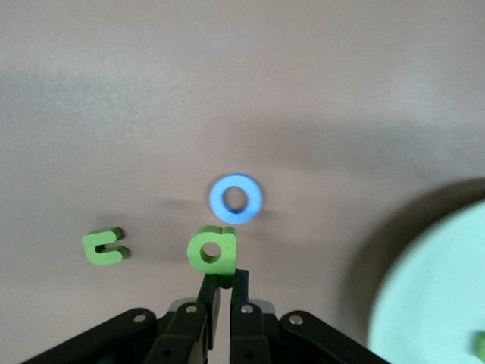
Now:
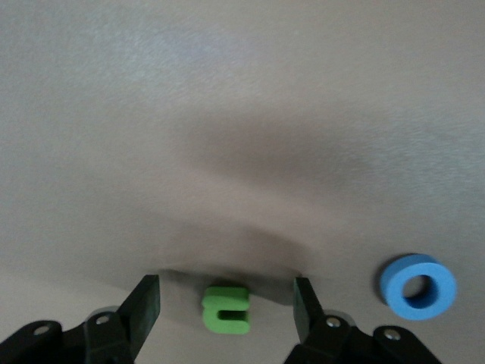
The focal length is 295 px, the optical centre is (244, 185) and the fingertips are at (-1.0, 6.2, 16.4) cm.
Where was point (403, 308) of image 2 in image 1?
[222, 212]
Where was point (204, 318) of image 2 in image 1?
[86, 253]
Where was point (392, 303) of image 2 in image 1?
[215, 209]
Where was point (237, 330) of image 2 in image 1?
[112, 260]
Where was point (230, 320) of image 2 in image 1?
[106, 253]
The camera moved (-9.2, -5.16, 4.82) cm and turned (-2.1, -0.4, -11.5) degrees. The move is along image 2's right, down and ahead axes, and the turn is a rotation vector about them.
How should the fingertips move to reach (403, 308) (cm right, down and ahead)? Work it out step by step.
Same point in image 1: (222, 212)
Lens distortion: small
Without the rotation = (222, 212) rotated by (2.1, 0.4, 11.5) degrees = (220, 196)
Shift in x = 220 - 403 = -183 px
Pixels from centre = 220 - 244 = -24 px
Depth = (focal length * move right - pixels from centre * move ahead) / shift = (295 * (-9.2) - (-24) * 4.82) / (-183) = (-2714 - (-115.68)) / (-183) = -2598.32 / (-183) = 14.2 cm
Right of the camera = (x - centre x) * depth / focal length = (403 - 244) * 14.2 / 295 = 7.7 cm
Down from the camera = (y - centre y) * depth / focal length = (308 - 185) * 14.2 / 295 = 5.9 cm
From the fingertips = (right, down, depth) - fingertips = (7.7, 5.9, 14.2) - (-1.0, 6.2, 16.4) = (8.7, -0.3, -2.2) cm
Between the fingers? no
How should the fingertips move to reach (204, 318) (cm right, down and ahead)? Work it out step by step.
Same point in image 1: (86, 253)
Lens distortion: small
Without the rotation = (86, 253) rotated by (2.1, 0.4, 11.5) degrees = (80, 209)
Shift in x = 80 - 204 = -124 px
Pixels from centre = 80 - 244 = -164 px
Depth = (focal length * move right - pixels from centre * move ahead) / shift = (295 * (-9.2) - (-164) * 4.82) / (-124) = (-2714 - (-790.48)) / (-124) = -1923.52 / (-124) = 15.5 cm
Right of the camera = (x - centre x) * depth / focal length = (204 - 244) * 15.5 / 295 = -2.1 cm
Down from the camera = (y - centre y) * depth / focal length = (318 - 185) * 15.5 / 295 = 7.0 cm
From the fingertips = (right, down, depth) - fingertips = (-2.1, 7.0, 15.5) - (-1.0, 6.2, 16.4) = (-1.1, 0.8, -0.9) cm
Between the fingers? yes
